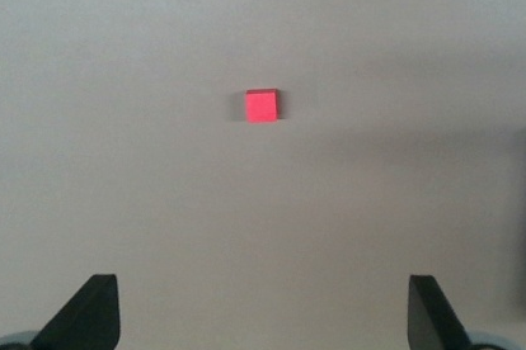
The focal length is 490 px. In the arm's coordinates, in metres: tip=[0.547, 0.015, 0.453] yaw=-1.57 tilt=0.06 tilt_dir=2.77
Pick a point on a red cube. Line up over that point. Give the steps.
Red cube: pixel (261, 104)
Where the gripper would land: (296, 120)
Error right in the image ≈ -0.040 m
Error up in the image ≈ 0.022 m
Image right, in the arm's axes = (cos(yaw), sin(yaw)) = (cos(-1.57), sin(-1.57)) = (0.001, -1.000)
Image up, in the arm's axes = (-sin(yaw), cos(yaw)) = (1.000, 0.001)
Move = error right × image right + error up × image up = -0.040 × (0.001, -1.000) + 0.022 × (1.000, 0.001) = (0.022, 0.040) m
New position = tip + move = (0.547, 0.015) + (0.022, 0.040) = (0.569, 0.055) m
Length of the move = √(0.022² + 0.040²) = 0.046 m
Lined up before the move (within 0.02 m)? 0.046 ≥ 0.02, so no
